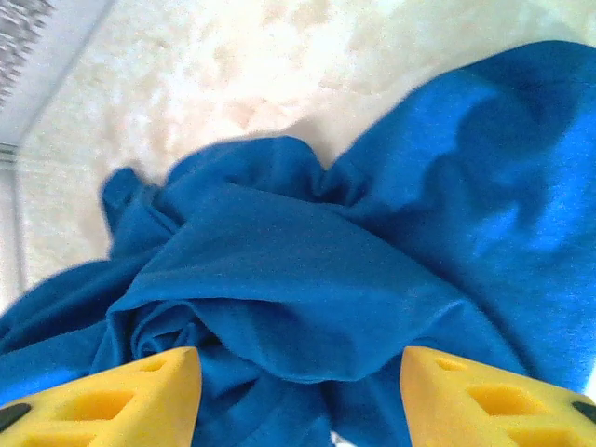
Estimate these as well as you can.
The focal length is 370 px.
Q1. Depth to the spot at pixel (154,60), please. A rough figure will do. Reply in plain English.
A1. Around 39 cm.

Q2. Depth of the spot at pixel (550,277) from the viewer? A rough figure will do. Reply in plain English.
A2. I'd say 16 cm.

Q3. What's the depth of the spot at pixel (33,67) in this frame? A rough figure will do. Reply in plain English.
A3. 57 cm.

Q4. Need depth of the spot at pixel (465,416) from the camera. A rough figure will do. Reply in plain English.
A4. Approximately 6 cm.

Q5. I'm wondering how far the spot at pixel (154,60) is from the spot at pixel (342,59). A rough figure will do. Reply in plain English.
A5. I'd say 24 cm.

